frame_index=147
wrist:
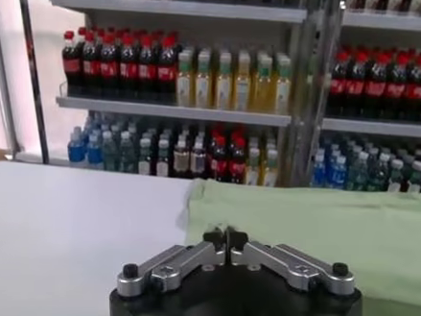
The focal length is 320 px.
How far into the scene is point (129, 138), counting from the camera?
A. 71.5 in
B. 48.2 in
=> B
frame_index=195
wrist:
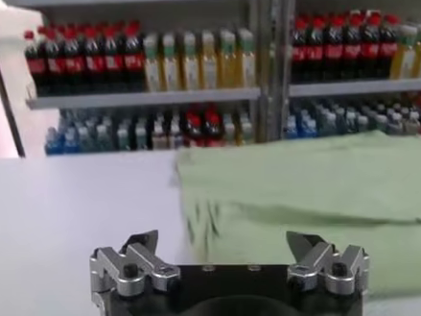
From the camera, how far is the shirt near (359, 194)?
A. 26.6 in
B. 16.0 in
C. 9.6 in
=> B
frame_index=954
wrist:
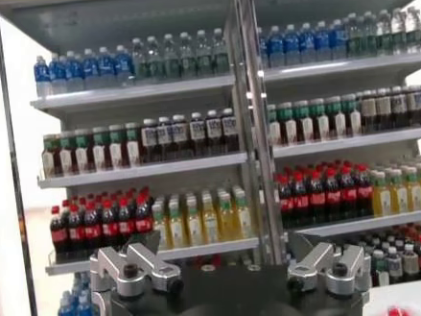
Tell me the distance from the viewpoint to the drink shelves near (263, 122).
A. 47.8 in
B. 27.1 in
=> A
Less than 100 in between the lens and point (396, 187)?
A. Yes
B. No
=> A
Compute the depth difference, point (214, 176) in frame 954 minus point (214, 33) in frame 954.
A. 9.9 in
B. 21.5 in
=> A
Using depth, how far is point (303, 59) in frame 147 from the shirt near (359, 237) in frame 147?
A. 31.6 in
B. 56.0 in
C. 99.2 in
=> A
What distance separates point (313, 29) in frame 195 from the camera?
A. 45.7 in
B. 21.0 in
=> A
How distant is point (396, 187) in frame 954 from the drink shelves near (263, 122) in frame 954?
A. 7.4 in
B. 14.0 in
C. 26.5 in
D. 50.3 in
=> C
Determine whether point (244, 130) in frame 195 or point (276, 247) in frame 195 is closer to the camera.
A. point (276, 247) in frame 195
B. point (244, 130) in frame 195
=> A
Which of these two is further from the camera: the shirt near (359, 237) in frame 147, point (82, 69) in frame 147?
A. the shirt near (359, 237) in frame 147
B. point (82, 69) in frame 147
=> B
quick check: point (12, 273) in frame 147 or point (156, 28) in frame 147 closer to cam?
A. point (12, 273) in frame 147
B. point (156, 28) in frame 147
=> A
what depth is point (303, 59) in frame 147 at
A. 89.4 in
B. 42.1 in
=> B
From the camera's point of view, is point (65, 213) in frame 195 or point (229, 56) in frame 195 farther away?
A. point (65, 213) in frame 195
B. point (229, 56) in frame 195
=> B
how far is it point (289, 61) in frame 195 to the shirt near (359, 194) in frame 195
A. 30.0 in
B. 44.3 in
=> A
